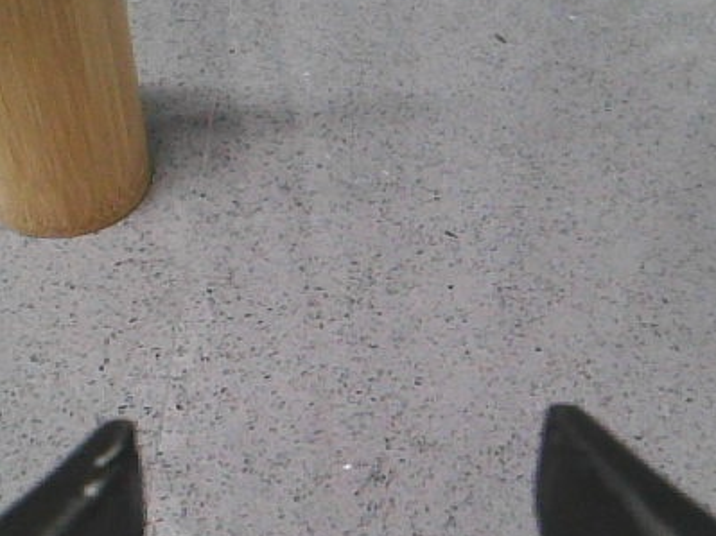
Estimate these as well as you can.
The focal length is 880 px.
If you stood in front of the camera looking at it, would the tall tan bamboo cylinder seen at (26, 34) be on your right? -> yes
If this image were displayed normally, would the tall tan bamboo cylinder seen at (26, 34) show up on the right or left half? -> left
